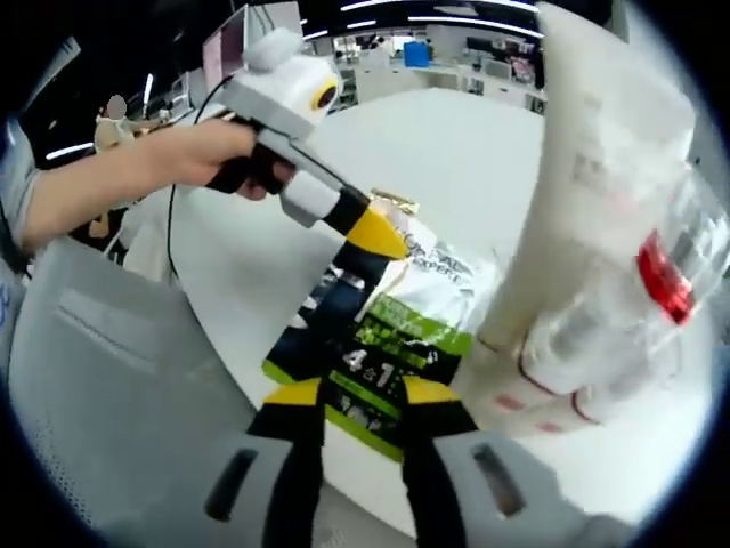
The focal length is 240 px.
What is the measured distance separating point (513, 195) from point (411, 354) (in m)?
0.255

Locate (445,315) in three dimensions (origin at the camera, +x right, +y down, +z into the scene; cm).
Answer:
(5.6, 2.9, 15.4)

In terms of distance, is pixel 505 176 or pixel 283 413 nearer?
pixel 283 413

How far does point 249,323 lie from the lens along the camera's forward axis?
185 millimetres

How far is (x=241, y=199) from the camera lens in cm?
31.5

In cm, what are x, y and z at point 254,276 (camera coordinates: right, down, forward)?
(-10.4, 0.4, 21.6)

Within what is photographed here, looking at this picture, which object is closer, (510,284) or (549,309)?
(549,309)

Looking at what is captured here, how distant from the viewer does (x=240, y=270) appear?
8.86 inches

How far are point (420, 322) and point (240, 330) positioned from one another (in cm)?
14.6

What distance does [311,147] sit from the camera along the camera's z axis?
0.396 meters

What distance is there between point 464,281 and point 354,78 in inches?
130.98

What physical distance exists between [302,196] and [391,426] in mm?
144

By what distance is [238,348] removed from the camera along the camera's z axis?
17.0 cm

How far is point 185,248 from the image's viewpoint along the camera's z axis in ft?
0.868

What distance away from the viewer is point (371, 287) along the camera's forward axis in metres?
0.163

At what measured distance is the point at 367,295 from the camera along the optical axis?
0.161 meters

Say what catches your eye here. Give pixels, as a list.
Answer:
- red cap (664,279)
- green-and-black sachet (382,354)

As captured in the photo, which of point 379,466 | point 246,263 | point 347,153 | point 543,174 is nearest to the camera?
point 543,174
